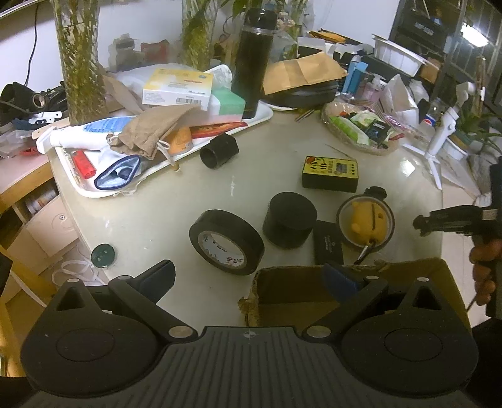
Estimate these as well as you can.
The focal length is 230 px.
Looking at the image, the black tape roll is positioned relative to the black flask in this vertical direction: down.
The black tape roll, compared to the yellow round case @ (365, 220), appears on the left side in the image.
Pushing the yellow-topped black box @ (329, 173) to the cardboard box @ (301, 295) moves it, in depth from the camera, closer
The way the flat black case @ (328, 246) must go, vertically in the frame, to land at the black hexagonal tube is up.
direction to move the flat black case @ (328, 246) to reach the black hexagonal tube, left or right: left
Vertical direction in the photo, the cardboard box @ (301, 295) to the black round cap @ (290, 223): up.
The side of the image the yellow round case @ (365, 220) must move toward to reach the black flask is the left.
